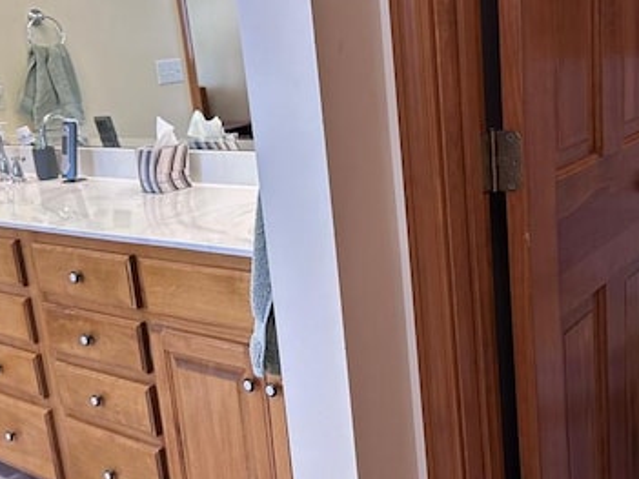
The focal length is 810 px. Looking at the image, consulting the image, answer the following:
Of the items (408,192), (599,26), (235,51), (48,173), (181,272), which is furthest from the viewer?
(48,173)

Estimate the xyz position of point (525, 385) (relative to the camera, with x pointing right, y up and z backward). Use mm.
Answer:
(312, -220, -1216)

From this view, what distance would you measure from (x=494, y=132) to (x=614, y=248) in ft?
1.39

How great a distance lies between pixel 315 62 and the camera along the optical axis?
958 mm

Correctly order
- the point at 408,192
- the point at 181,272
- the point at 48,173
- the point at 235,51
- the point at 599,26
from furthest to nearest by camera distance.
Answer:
the point at 48,173 > the point at 235,51 > the point at 181,272 > the point at 599,26 > the point at 408,192

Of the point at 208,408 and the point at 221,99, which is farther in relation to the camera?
the point at 221,99

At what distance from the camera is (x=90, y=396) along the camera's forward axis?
2.06 metres

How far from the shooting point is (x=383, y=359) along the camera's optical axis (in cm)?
111

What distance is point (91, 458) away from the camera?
7.01 ft

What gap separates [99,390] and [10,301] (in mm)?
408

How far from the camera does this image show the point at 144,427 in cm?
193

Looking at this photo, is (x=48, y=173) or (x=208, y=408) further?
(x=48, y=173)

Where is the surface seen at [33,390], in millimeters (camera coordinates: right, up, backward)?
(-774, -409, -2253)

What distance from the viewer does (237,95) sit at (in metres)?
2.30

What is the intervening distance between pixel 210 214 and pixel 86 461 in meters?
0.75

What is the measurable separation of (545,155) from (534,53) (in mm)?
151

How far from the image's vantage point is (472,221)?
1132 millimetres

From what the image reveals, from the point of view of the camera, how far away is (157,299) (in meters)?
1.79

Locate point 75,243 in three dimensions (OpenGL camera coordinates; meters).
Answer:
(-0.57, -0.01, -1.94)

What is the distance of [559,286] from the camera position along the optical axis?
1.23 meters

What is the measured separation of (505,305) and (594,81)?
0.39 meters

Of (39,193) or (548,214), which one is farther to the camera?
(39,193)

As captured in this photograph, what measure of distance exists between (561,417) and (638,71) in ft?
2.12
